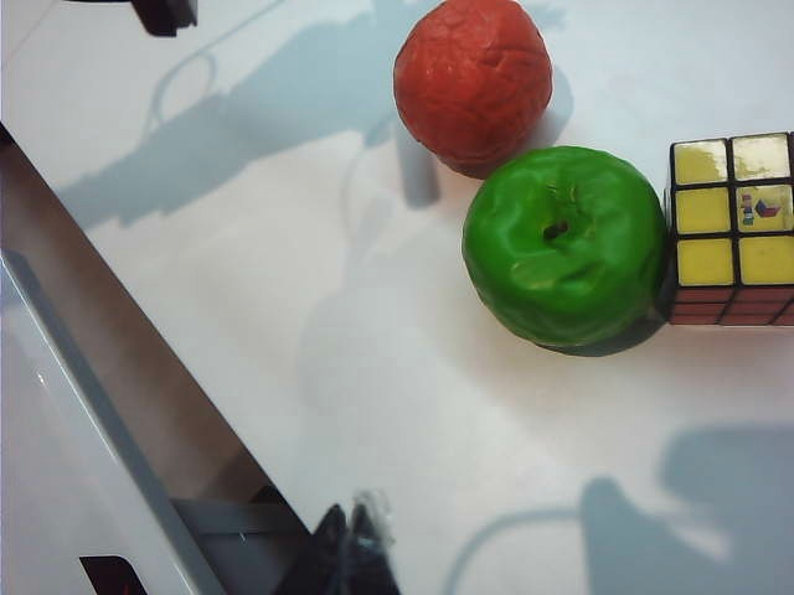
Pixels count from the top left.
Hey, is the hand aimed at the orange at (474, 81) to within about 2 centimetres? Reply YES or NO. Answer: NO.
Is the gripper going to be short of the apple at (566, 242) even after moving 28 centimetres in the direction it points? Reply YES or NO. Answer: NO.
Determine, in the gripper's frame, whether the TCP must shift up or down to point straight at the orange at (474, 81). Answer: Up.
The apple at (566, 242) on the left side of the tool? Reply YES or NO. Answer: NO.
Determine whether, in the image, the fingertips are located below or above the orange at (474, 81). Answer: Below.
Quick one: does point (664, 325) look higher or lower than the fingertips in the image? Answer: Higher.
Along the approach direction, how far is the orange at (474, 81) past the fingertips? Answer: 18.8 centimetres.
